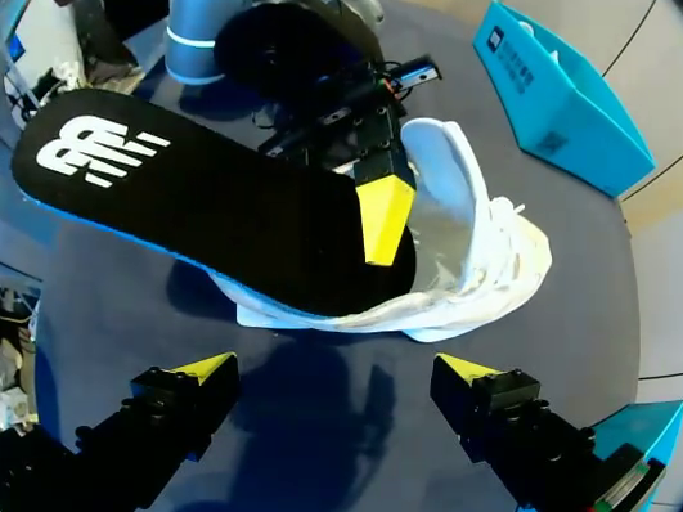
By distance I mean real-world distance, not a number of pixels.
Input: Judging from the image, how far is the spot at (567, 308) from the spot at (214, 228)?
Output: ~14.7 in
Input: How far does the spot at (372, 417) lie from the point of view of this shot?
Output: ~7.8 in
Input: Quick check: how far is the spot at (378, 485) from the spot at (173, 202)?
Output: ~10.3 in
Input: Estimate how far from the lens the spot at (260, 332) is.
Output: ~8.4 in
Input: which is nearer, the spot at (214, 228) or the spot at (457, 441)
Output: the spot at (214, 228)
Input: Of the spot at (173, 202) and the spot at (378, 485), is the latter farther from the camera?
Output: yes
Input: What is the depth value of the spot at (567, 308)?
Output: ~9.7 in
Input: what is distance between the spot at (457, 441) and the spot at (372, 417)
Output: ~3.6 in
